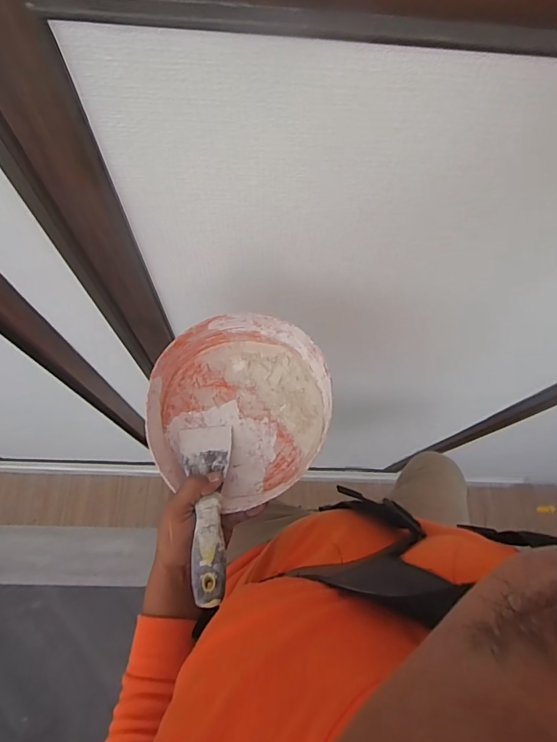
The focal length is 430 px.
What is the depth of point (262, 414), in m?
0.454
